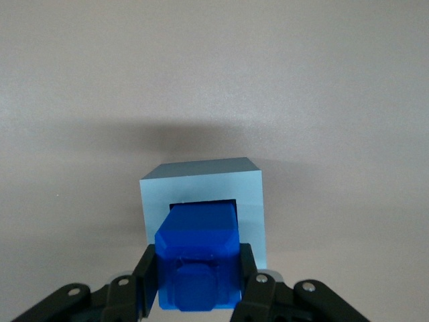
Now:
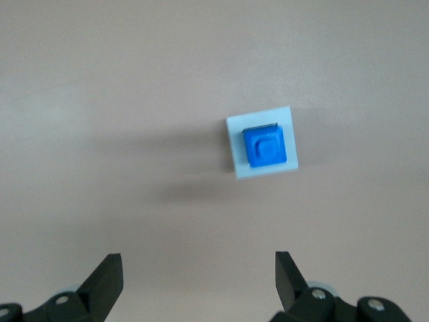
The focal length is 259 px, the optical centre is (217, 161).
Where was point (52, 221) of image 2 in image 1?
out of view
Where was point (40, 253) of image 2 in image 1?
out of view
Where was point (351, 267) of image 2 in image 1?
out of view
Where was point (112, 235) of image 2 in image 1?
out of view
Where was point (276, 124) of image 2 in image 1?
[233, 201]
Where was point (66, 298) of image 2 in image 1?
on the gripper
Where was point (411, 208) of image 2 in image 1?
out of view
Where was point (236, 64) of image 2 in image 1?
[181, 77]
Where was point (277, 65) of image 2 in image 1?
[248, 87]
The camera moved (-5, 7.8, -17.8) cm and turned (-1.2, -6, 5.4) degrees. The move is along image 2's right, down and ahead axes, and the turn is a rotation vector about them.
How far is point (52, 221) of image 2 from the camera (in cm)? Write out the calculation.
Match in image 1: out of view, so can't triangulate
Estimated depth ≈ 50.2 cm
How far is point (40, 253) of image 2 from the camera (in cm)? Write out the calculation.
Match in image 1: out of view, so can't triangulate
Estimated depth ≈ 51.4 cm
